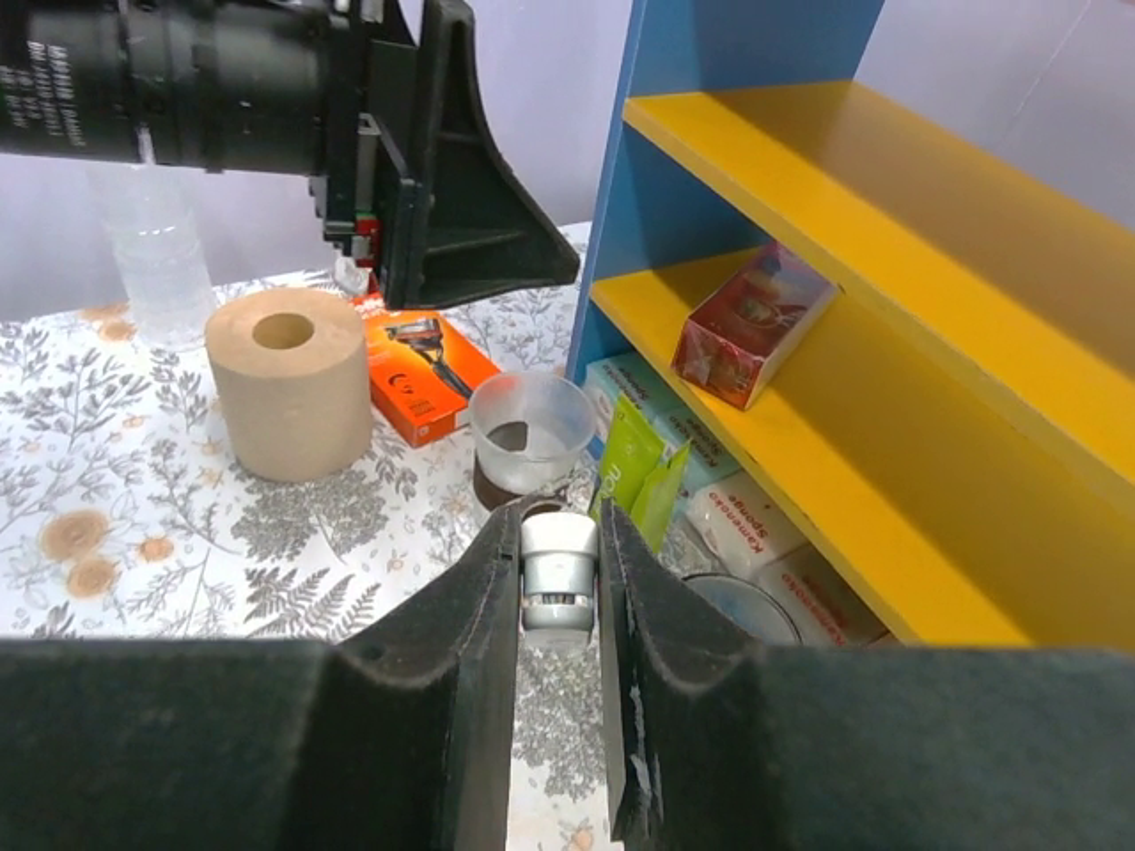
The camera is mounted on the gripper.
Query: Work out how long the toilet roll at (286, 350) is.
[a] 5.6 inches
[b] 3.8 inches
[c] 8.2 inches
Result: a
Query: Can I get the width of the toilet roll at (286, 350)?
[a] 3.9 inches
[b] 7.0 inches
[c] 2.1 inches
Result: a
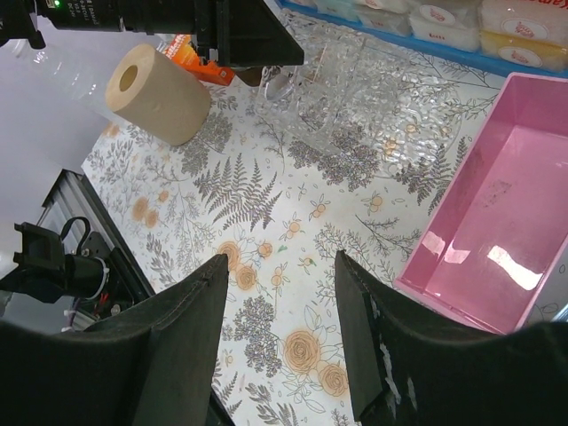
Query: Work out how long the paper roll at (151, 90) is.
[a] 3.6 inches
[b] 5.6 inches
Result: b
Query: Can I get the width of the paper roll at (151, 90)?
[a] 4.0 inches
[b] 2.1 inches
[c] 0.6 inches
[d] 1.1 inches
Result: a
